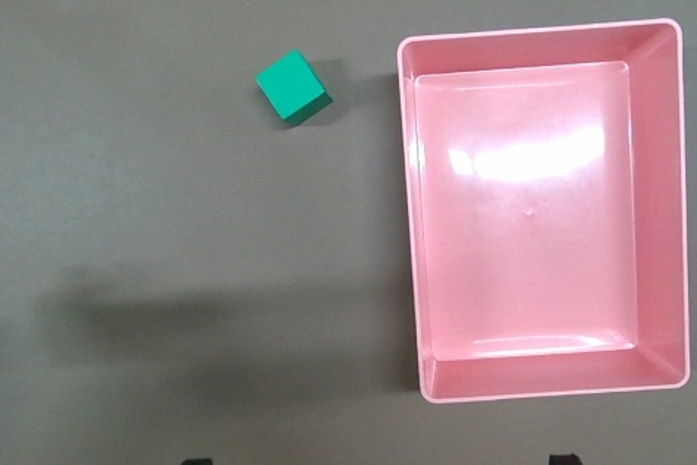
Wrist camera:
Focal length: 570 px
required jaw opening for the green cube at pixel x=291, y=84 (centimetres)	4.8
sensor-to-pink tray at pixel x=545, y=132 distance (centimetres)	57.4
Euclidean distance the green cube at pixel x=291, y=84 to the pink tray at pixel x=545, y=132 (centimetres)	25.3
